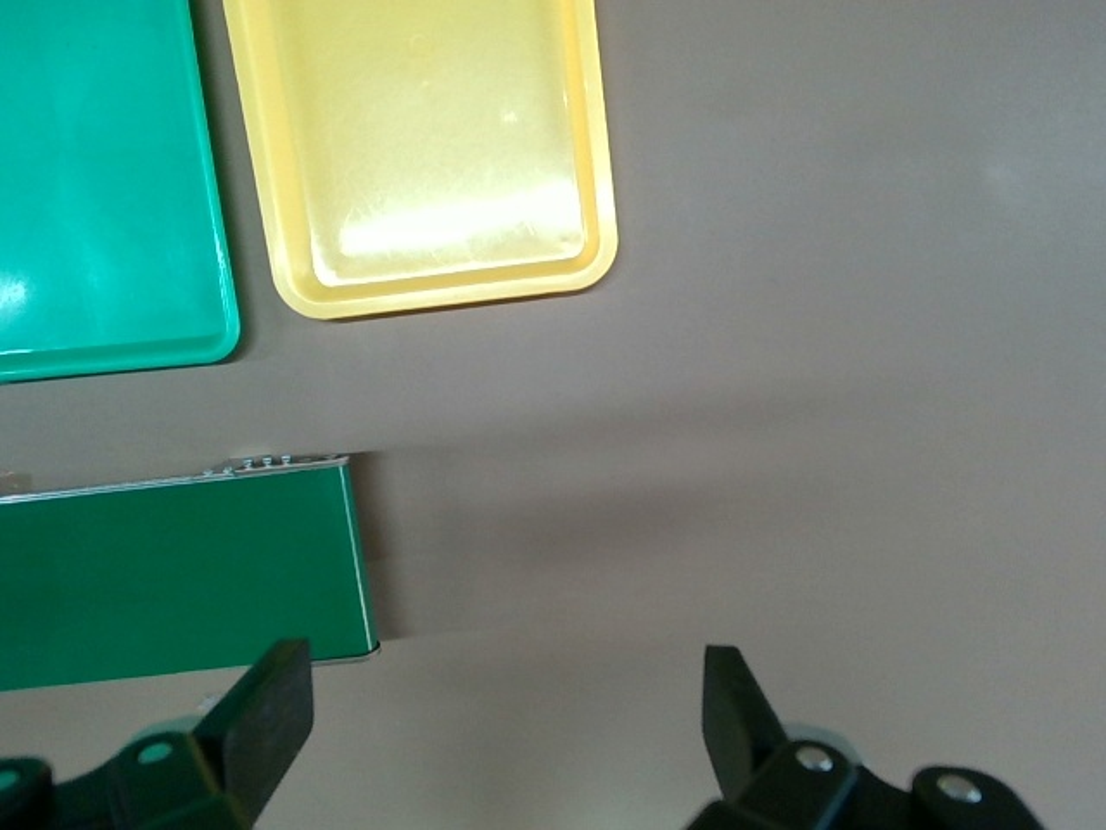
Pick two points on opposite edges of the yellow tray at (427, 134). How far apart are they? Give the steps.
Physical span ≈ 26.4 cm
Edges: (253, 162), (606, 125)
Span in pixels = √((606 - 253)² + (162 - 125)²) = 355 px
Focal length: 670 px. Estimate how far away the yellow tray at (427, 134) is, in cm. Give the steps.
Depth = focal length · physical span / span in pixels = 670 · 26.4 / 355 = 49.8 cm
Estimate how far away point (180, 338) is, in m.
0.539
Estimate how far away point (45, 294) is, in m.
0.535
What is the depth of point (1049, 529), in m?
0.569
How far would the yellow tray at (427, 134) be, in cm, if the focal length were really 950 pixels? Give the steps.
Depth = focal length · physical span / span in pixels = 950 · 26.4 / 355 = 70.6 cm
